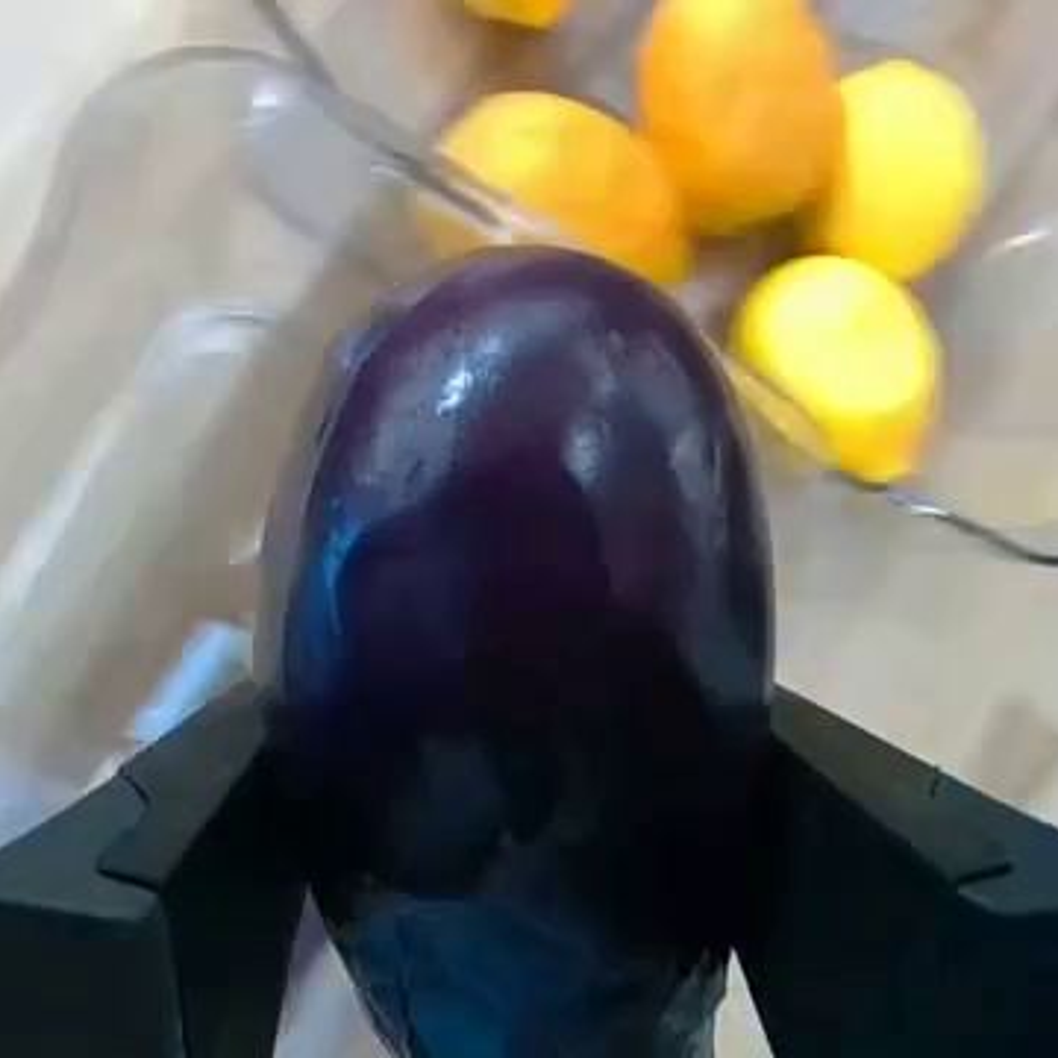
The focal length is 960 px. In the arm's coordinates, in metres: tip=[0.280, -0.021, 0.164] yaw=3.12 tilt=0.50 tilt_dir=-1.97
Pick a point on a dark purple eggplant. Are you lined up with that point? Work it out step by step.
Dark purple eggplant: at (521, 592)
Spot straight below the gripper: (511, 703)
Offset right in the picture ≈ -0.010 m
Offset up in the picture ≈ 0.011 m
Picture right, in the arm's axes = (cos(yaw), sin(yaw)) = (cos(3.12), sin(3.12)) = (-1.000, 0.022)
Picture up, in the arm's axes = (-sin(yaw), cos(yaw)) = (-0.022, -1.000)
Move = offset right · picture right + offset up · picture up = -0.010 · (-1.000, 0.022) + 0.011 · (-0.022, -1.000) = (0.010, -0.011) m
New position = tip + move = (0.280, -0.021) + (0.010, -0.011) = (0.290, -0.032) m
Distance to move = √(0.010² + (-0.011)²) = 0.015 m
Lined up (within 0.02 m)? 0.015 < 0.02, so yes
